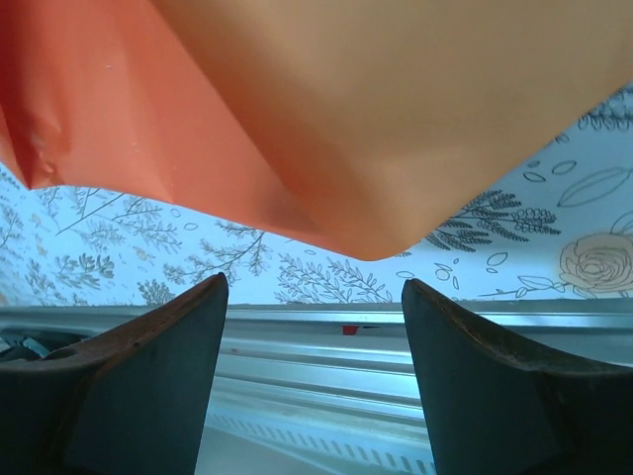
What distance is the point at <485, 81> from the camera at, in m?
The depth is 0.118 m.
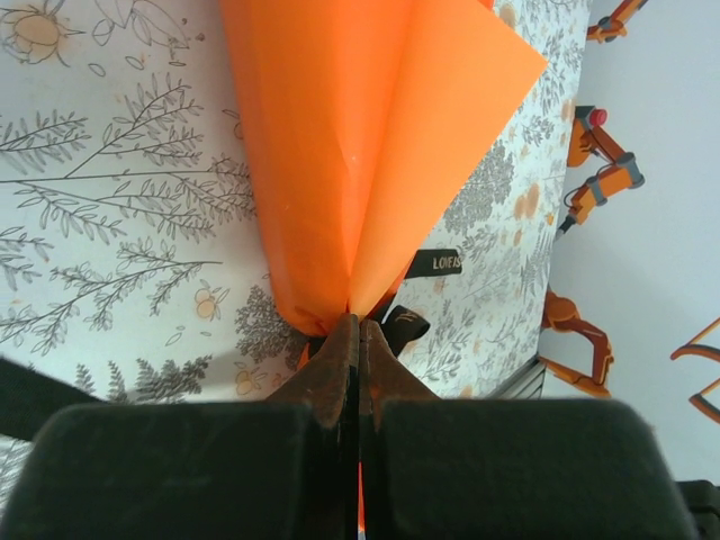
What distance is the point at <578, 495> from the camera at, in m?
The depth is 0.029 m.
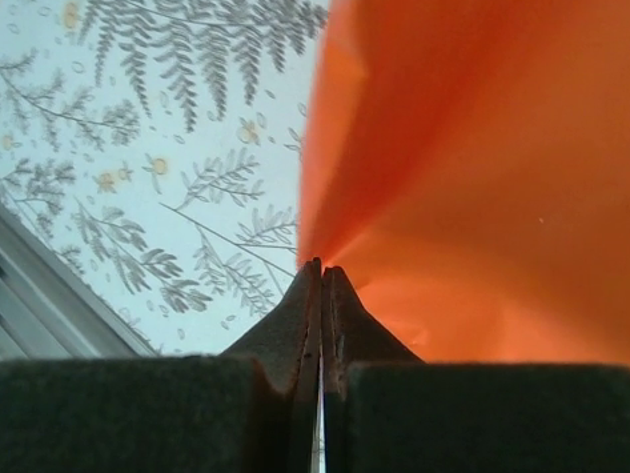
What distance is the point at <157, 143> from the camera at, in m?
The depth is 0.264 m.
